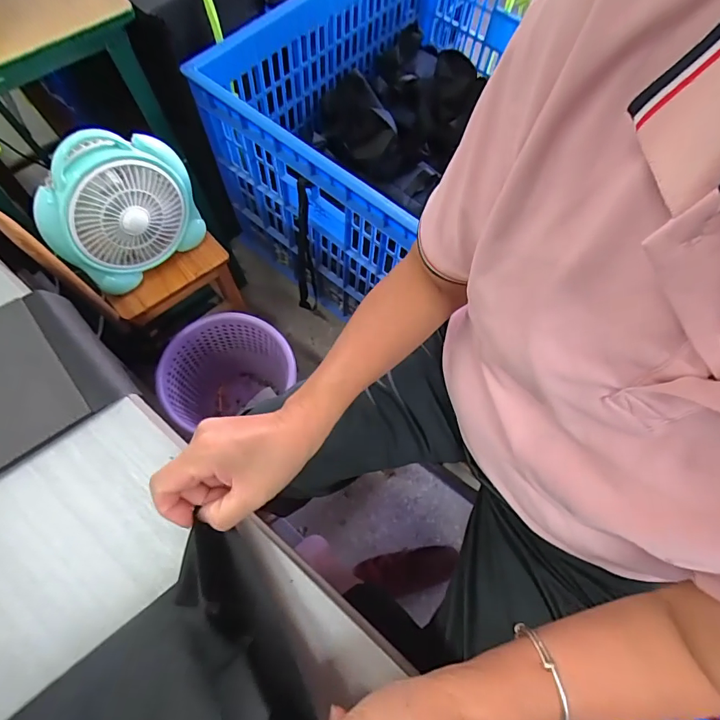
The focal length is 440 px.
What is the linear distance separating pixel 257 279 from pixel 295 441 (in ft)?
3.65

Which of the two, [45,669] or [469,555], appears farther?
[469,555]

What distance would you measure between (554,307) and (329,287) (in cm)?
86.8

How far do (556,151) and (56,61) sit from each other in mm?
738

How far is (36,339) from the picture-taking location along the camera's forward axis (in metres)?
0.42

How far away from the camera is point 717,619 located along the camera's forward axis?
319 mm

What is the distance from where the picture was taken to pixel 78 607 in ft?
1.13

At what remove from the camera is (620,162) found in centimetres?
20.4

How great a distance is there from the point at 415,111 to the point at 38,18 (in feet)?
2.65

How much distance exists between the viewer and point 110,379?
1.403 ft

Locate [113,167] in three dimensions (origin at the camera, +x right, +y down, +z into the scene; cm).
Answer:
(-36.8, -28.8, 65.4)

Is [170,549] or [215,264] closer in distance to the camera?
[170,549]

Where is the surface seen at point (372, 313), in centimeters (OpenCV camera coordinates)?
(1.1, -4.2, 39.9)

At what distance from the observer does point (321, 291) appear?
1136 millimetres

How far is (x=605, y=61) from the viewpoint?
185 mm

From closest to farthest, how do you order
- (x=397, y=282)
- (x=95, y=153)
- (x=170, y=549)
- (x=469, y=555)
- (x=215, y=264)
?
1. (x=170, y=549)
2. (x=397, y=282)
3. (x=469, y=555)
4. (x=95, y=153)
5. (x=215, y=264)

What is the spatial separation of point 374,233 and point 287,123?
471mm

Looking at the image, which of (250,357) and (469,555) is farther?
(250,357)

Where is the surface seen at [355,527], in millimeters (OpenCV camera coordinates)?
(-12, 416, 1087)

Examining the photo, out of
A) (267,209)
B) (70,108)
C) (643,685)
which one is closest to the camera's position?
(643,685)

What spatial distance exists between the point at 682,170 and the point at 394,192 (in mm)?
882

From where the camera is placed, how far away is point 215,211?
1194mm

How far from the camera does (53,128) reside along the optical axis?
1.28 m
